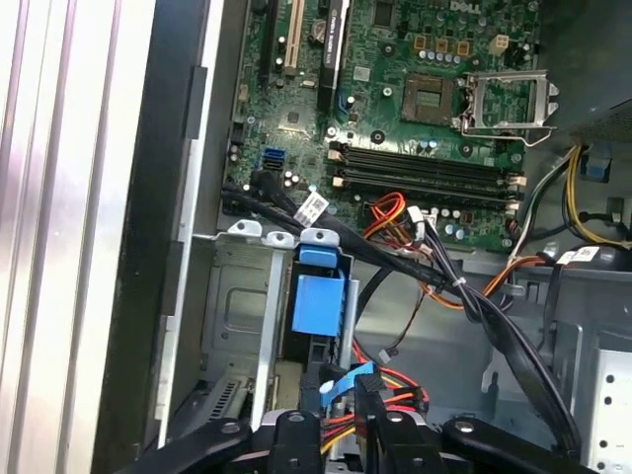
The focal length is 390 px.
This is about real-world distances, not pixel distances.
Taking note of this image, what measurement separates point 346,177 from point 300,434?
23.4cm

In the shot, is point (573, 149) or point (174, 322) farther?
point (573, 149)

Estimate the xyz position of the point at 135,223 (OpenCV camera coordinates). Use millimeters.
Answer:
(-73, -7, 161)

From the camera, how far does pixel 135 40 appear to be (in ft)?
1.11

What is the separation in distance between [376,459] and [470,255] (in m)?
0.26

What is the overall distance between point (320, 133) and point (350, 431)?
0.747ft

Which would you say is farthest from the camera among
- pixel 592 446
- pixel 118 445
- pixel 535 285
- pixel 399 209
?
pixel 535 285

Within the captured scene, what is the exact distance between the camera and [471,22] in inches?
13.02

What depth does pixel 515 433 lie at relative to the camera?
298 millimetres

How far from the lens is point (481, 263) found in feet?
1.09

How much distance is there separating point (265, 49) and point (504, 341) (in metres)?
0.28

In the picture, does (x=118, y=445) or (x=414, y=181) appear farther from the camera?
(x=414, y=181)

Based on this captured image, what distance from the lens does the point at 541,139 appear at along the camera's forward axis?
30.5 cm

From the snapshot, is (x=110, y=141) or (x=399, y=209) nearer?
(x=399, y=209)

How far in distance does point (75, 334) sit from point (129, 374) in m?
0.22

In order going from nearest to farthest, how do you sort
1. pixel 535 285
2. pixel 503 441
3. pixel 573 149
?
1. pixel 503 441
2. pixel 535 285
3. pixel 573 149

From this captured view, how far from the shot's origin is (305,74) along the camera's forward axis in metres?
0.32

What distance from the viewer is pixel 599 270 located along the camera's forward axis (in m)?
0.23

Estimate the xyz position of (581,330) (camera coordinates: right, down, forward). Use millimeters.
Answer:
(164, 54, 237)

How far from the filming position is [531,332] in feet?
0.89

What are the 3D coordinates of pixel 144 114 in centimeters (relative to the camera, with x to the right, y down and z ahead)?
(-7.0, -5.3, 16.2)

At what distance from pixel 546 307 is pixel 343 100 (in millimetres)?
217

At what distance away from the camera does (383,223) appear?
0.849 feet
